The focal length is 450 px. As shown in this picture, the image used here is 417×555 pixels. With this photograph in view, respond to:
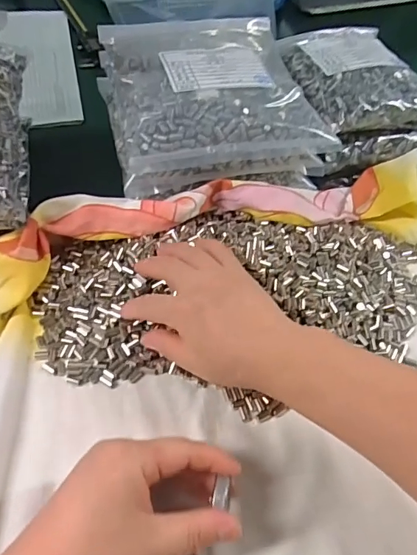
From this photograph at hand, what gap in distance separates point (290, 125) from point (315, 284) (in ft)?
0.476

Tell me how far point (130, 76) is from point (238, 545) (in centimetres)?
39.9

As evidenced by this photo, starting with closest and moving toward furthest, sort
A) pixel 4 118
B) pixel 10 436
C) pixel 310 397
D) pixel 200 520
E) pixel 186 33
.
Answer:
pixel 200 520, pixel 310 397, pixel 10 436, pixel 4 118, pixel 186 33

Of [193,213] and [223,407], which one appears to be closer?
[223,407]

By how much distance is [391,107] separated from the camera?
0.437 metres

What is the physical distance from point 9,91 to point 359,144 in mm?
342

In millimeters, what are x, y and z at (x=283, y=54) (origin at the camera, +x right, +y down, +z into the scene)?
(82, -244, 486)

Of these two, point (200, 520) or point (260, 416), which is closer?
point (200, 520)

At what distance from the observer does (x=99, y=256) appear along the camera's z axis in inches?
15.81

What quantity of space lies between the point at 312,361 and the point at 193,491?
0.388 feet

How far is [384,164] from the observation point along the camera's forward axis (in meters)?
0.458

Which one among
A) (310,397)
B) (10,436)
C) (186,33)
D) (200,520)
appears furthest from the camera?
(186,33)

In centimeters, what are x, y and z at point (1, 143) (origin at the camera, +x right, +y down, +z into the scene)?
(-16.8, -10.9, 36.1)

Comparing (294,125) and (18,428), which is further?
(294,125)

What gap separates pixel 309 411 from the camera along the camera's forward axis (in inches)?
10.94

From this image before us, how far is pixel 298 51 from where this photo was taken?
48.4cm

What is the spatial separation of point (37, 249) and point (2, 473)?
17.7cm

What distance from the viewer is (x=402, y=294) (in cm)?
40.5

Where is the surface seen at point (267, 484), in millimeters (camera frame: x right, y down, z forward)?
(40, 141, 303)

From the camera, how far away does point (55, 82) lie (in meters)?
0.589

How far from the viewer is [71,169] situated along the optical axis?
1.775 ft

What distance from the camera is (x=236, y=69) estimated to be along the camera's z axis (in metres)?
0.423

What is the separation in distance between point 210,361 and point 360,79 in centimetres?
33.1
